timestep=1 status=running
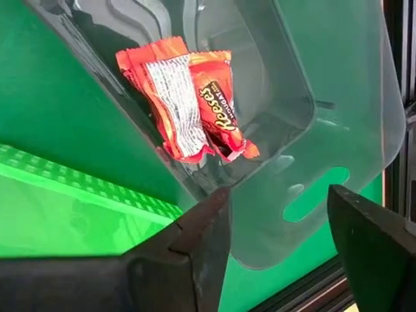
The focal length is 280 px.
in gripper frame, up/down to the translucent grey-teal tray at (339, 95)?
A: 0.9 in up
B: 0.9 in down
A
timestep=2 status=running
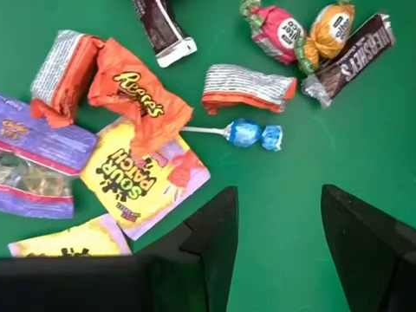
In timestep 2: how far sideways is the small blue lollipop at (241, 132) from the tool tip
0.6 in left
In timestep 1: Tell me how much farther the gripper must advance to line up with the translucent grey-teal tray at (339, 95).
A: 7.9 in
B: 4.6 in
B
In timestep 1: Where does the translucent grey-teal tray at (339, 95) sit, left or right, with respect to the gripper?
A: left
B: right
B
